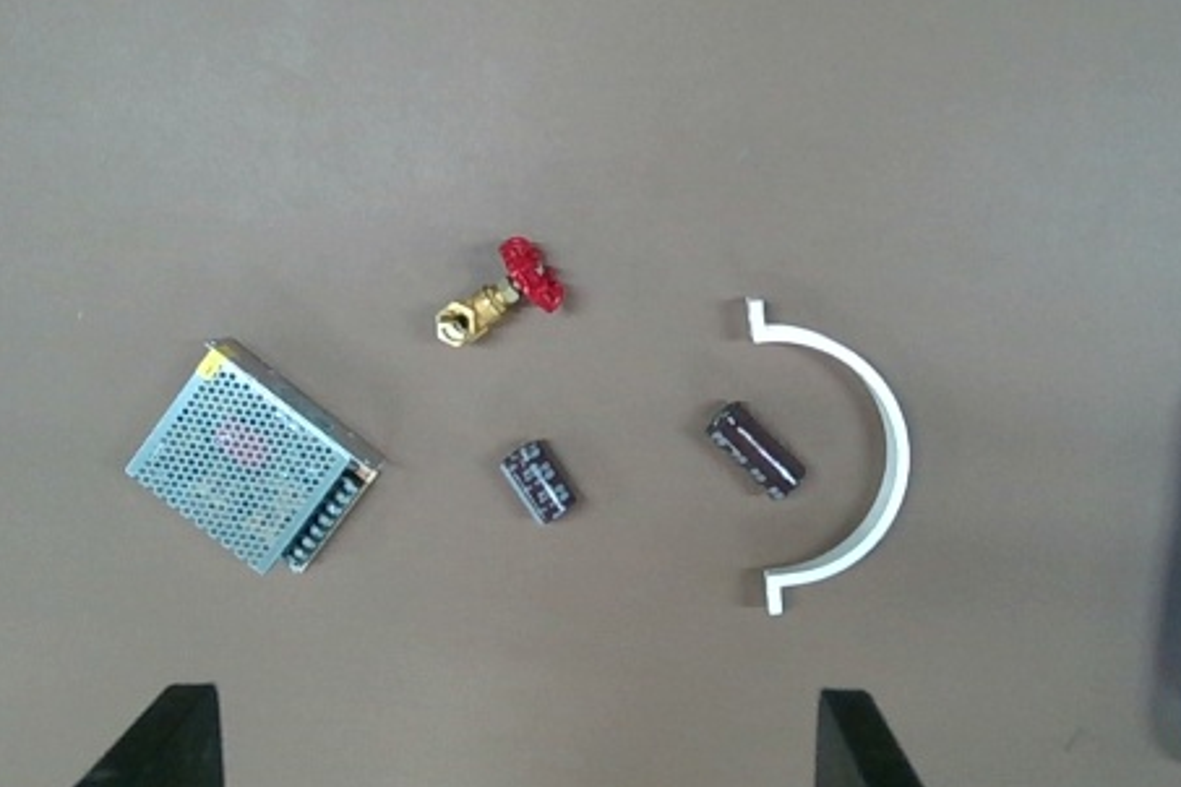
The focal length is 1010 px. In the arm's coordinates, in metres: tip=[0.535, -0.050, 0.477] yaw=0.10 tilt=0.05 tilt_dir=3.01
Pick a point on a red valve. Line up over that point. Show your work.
Red valve: pixel (535, 280)
Spot straight below the gripper: (600, 401)
Error right in the picture: about -0.035 m
Error up in the picture: about 0.077 m
Picture right, in the arm's axes = (cos(yaw), sin(yaw)) = (cos(0.10), sin(0.10)) = (0.995, 0.100)
Picture up, in the arm's axes = (-sin(yaw), cos(yaw)) = (-0.100, 0.995)
Move = error right * picture right + error up * picture up = -0.035 * (0.995, 0.100) + 0.077 * (-0.100, 0.995) = (-0.043, 0.073) m
Goal = tip + move = (0.535, -0.050) + (-0.043, 0.073) = (0.492, 0.023) m
Length of the move = sqrt((-0.043)^2 + 0.073^2) = 0.085 m
Lined up before the move (within 0.02 m)? 0.085 >= 0.02, so no
